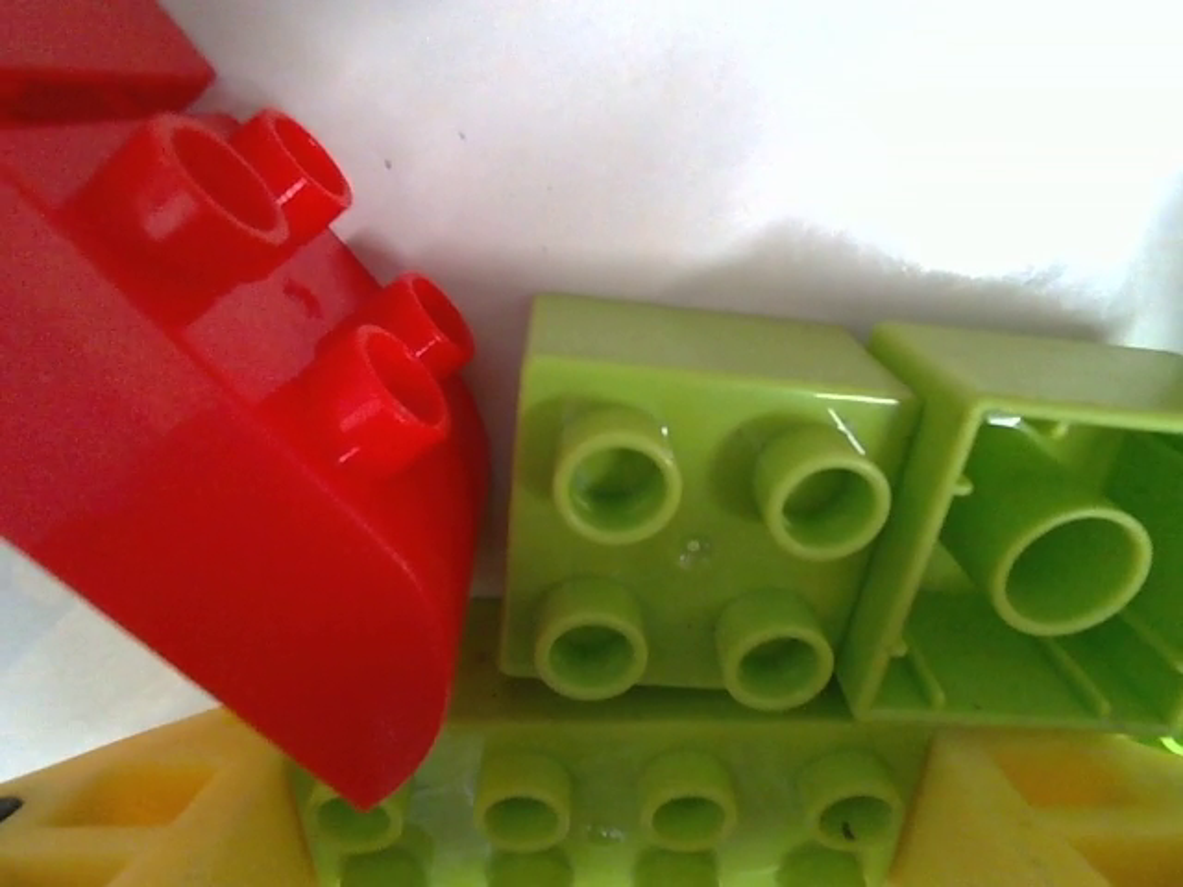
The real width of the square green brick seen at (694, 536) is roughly 3 centimetres.
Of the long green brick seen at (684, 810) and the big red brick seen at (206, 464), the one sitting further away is the long green brick.
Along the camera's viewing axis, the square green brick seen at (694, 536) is 6 centimetres out.
